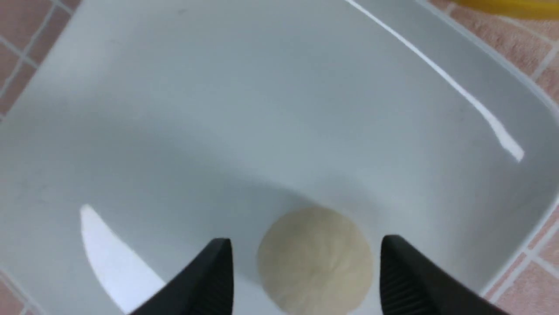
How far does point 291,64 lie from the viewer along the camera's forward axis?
20.9 cm

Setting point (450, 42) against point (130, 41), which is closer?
point (450, 42)

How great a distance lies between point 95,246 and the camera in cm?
22.7

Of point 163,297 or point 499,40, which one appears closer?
point 163,297

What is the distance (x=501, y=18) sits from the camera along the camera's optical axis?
0.193 meters

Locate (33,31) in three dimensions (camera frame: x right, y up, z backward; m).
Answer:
(-0.169, 0.089, -0.265)

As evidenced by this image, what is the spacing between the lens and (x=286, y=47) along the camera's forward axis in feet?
0.685

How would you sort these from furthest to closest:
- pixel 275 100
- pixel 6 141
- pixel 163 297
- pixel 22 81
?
pixel 22 81
pixel 6 141
pixel 275 100
pixel 163 297

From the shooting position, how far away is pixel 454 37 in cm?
18.7

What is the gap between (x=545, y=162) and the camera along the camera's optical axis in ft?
0.592

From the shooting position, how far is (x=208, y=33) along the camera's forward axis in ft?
0.705

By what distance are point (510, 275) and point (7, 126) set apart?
289mm

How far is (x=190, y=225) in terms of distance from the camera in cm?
22.2

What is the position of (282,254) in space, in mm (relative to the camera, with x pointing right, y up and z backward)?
(-2, -39, -174)

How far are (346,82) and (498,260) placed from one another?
11.1 centimetres

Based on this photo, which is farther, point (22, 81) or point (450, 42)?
point (22, 81)

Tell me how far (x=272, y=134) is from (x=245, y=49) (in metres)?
0.048

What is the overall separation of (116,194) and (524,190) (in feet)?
0.691

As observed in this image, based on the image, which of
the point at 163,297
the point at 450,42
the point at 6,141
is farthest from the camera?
the point at 6,141

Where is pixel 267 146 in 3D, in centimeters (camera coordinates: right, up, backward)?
(-1.1, 1.0, -21.2)

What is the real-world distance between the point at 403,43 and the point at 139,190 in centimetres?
16.2

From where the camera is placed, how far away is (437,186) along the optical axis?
0.193 meters

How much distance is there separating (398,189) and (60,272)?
202mm
